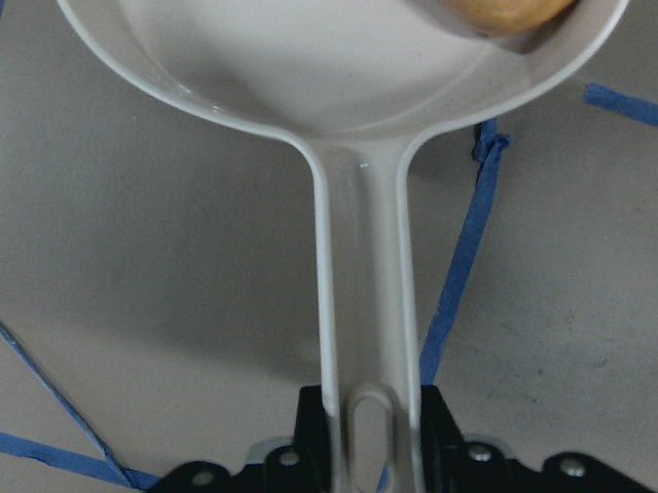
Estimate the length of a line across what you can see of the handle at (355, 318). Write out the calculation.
Physical span ≈ 2.9 cm
Endpoints: (320, 320), (414, 317)
Apparent span = √((414 − 320)² + (320 − 317)²) = 94 px
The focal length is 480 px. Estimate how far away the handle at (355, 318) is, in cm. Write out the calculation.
Distance from the camera = focal length × physical span / apparent span = 480 × 2.9 / 94 = 14.8 cm
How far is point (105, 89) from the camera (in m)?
0.216
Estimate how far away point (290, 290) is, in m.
0.225
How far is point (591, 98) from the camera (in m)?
0.221
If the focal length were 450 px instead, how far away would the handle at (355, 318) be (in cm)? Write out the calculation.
Distance from the camera = focal length × physical span / apparent span = 450 × 2.9 / 94 = 13.9 cm
